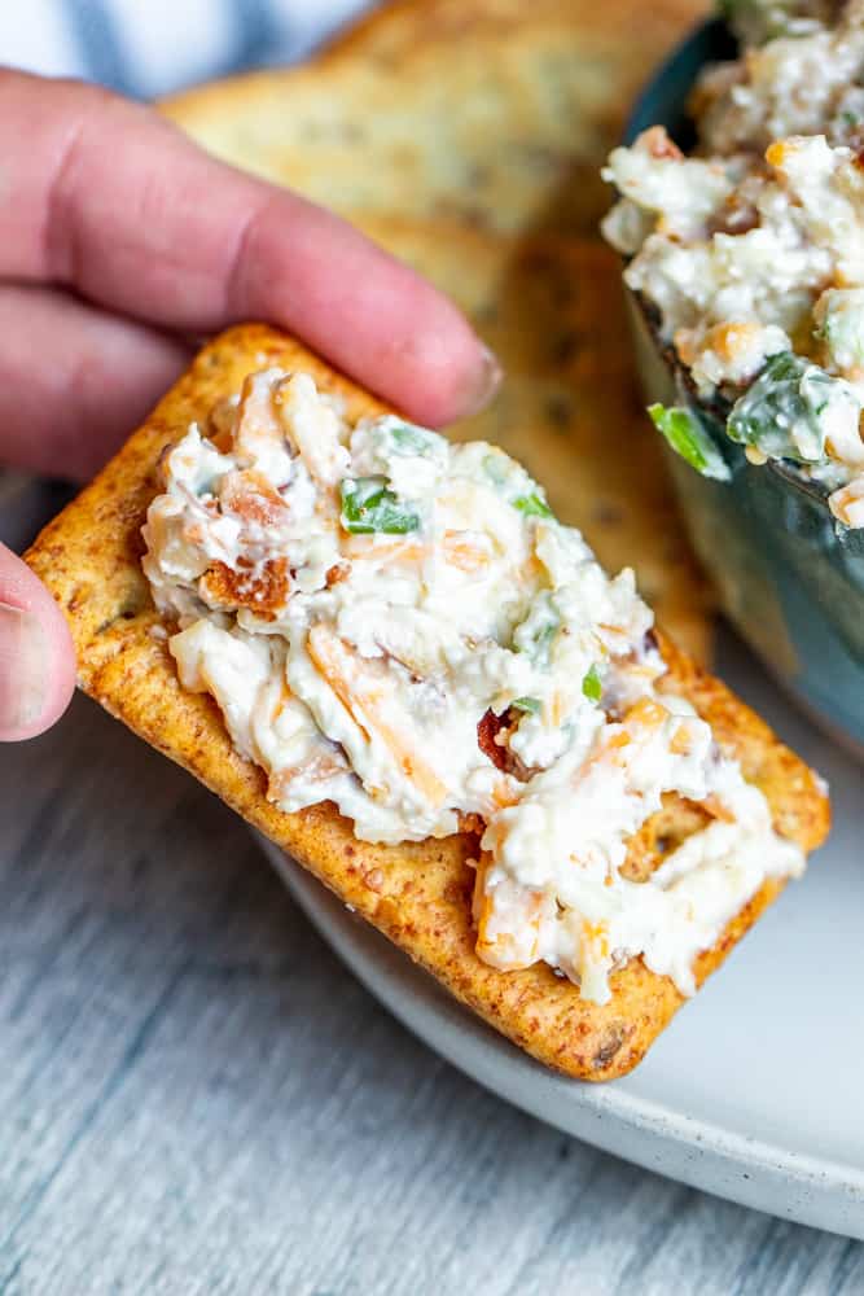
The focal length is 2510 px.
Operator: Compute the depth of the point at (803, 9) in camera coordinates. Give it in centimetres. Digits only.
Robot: 23.1
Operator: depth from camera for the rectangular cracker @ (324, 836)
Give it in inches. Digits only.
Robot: 7.8
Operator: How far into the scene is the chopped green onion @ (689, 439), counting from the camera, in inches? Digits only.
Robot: 8.2
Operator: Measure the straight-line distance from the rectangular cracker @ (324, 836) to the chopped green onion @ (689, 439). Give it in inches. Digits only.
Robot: 1.8
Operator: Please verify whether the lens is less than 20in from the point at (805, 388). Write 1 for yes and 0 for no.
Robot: 1
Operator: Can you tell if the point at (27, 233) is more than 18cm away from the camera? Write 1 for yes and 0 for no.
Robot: 1
